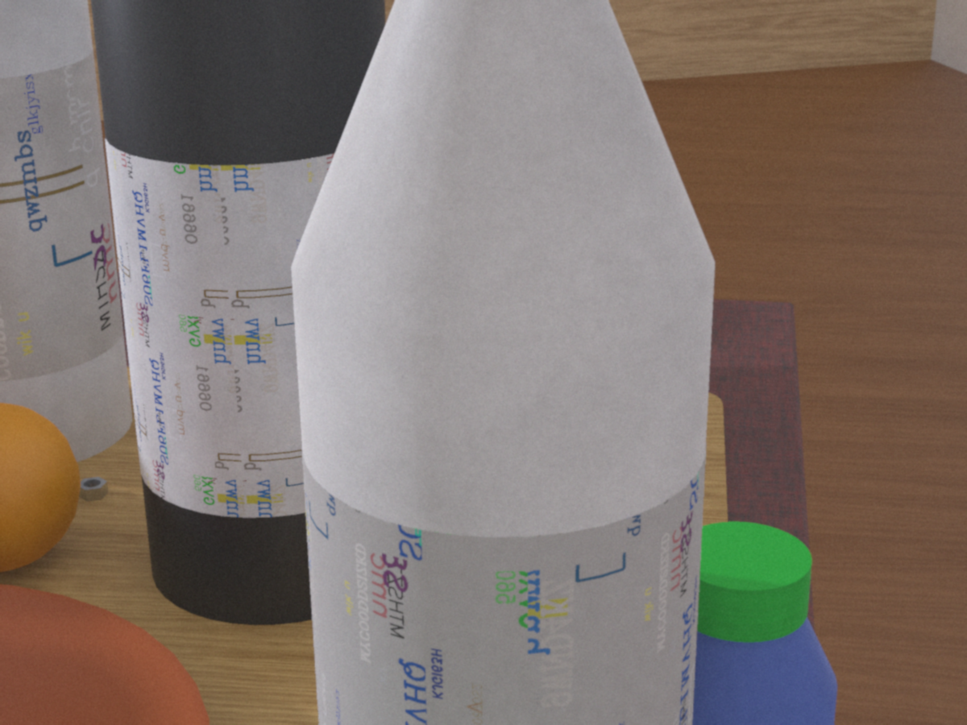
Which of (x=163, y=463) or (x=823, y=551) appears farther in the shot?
(x=823, y=551)

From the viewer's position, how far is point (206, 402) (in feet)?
1.597

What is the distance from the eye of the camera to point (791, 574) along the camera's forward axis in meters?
0.341

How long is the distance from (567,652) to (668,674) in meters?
0.027

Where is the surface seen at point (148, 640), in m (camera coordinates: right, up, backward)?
(-0.099, -0.082, -0.468)

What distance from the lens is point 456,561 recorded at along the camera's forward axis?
0.268 meters

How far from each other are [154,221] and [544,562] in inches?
9.49

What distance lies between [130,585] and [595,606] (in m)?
0.303

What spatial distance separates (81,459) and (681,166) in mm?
3031

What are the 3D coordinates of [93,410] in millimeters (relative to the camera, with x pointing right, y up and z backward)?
(-155, -19, -626)

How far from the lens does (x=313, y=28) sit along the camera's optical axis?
448 millimetres

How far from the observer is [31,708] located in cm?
46.2

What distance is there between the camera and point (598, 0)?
0.260 metres

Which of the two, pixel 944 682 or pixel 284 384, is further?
pixel 944 682

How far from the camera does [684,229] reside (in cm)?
26.9

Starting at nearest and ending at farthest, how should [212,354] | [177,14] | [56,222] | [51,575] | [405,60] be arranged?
1. [405,60]
2. [177,14]
3. [212,354]
4. [51,575]
5. [56,222]

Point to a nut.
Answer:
(93, 489)

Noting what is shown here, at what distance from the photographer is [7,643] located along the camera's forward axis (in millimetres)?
481
